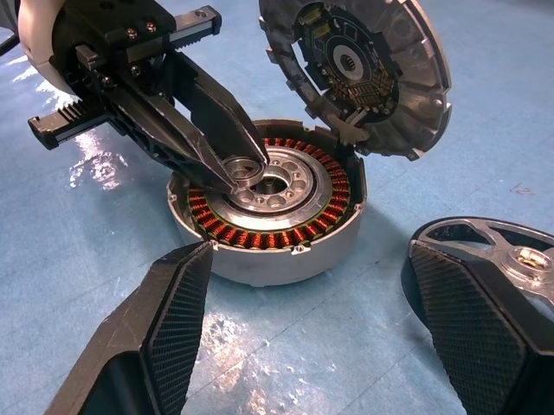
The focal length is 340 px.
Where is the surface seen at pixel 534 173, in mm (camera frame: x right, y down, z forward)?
(165, -23, 211)

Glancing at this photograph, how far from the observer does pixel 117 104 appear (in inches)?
6.00

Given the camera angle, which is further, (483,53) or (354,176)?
(483,53)

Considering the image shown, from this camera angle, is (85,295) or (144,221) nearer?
(85,295)

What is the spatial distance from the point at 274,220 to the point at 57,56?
0.124 meters

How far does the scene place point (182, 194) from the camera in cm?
17.0

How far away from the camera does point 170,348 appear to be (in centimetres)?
6.8

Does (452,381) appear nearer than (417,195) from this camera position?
Yes

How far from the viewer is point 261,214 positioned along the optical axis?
156mm

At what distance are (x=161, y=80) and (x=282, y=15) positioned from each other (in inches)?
2.85

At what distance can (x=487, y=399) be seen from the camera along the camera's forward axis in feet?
0.223

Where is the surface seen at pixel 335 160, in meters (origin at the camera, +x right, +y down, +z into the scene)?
(0.034, -0.026, 0.183)

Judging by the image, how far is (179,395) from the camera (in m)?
0.074

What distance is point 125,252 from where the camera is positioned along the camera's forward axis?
0.178m

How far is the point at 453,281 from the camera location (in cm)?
8.1

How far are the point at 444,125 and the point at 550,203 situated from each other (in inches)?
5.16

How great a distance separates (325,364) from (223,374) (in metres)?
0.041

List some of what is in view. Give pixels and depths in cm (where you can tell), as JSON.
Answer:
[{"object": "housing", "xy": [269, 234], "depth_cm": 15.0}, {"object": "ring", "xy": [243, 169]}]
